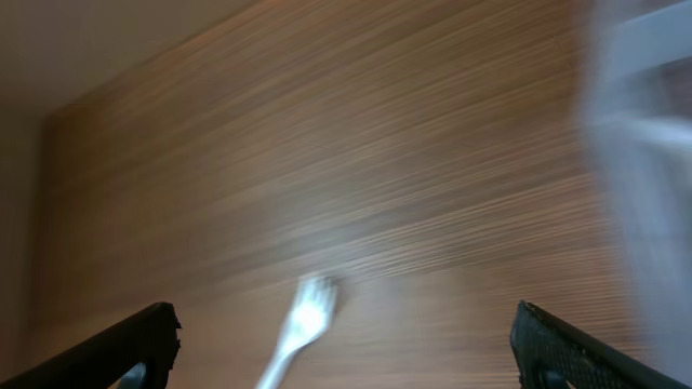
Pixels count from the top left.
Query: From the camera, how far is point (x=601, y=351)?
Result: Close to 2.6 inches.
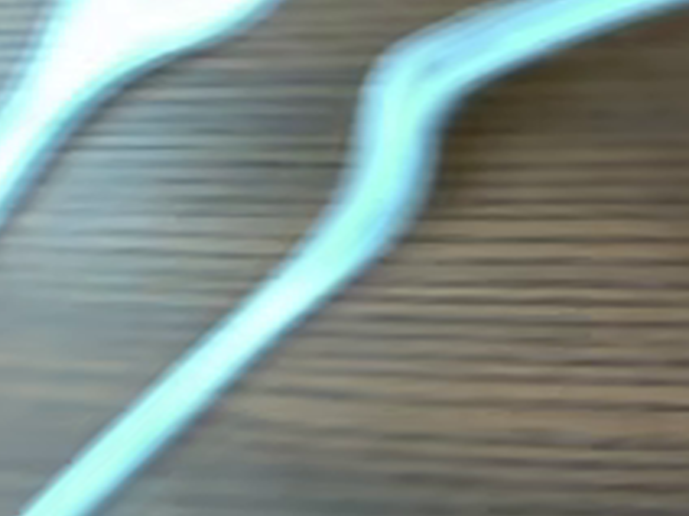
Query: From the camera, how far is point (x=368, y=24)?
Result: Close to 6.2 inches.
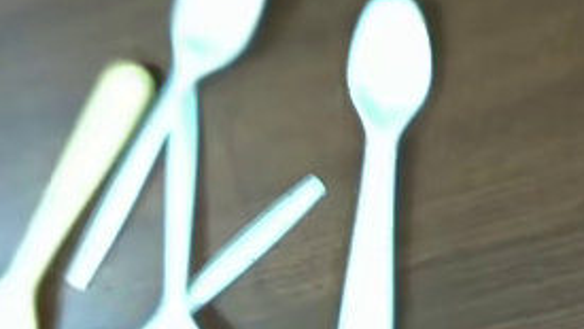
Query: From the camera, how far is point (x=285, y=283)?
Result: Close to 11.4 inches.
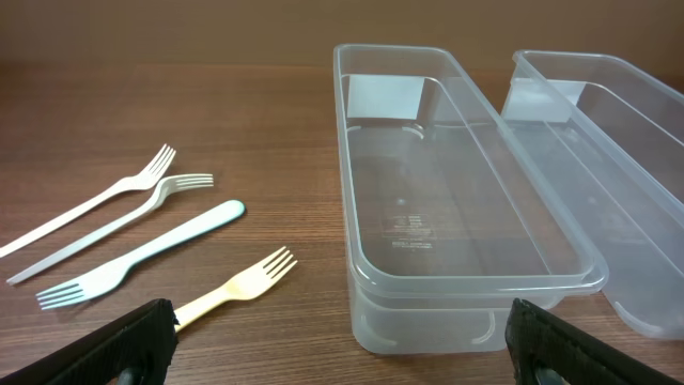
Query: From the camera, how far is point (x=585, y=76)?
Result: Close to 16.5 inches.
